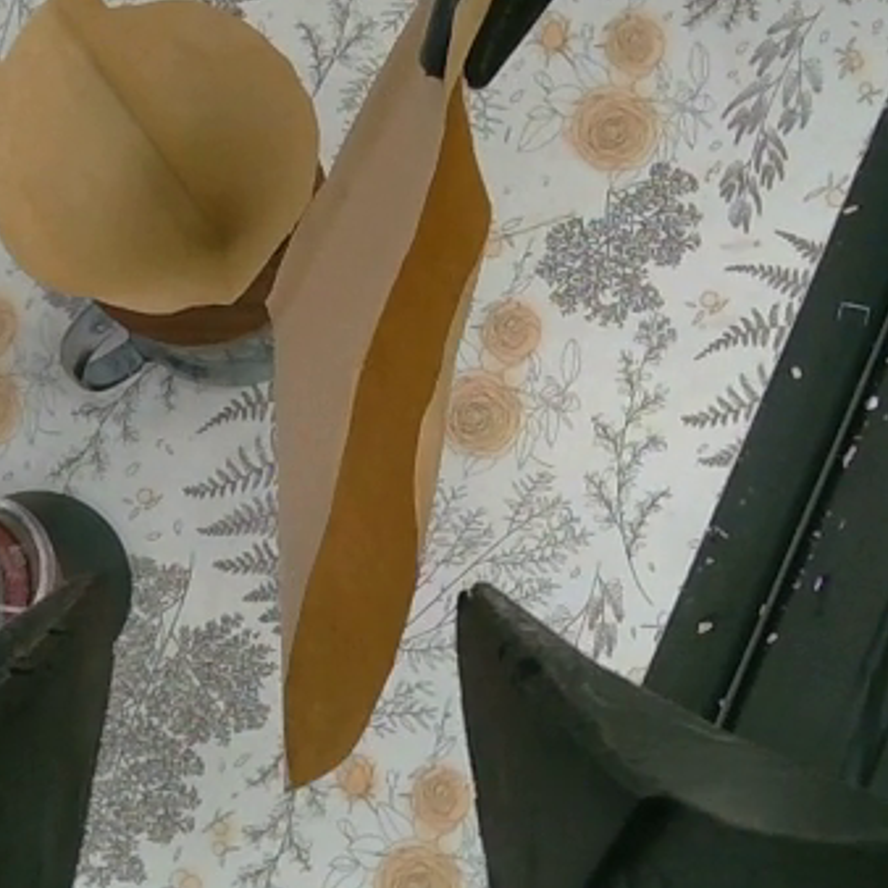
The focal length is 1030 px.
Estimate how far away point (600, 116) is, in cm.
47.5
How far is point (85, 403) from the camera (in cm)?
49.2
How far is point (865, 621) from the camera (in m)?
0.448
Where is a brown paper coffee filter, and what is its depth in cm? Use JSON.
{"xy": [145, 130], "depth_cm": 35.6}
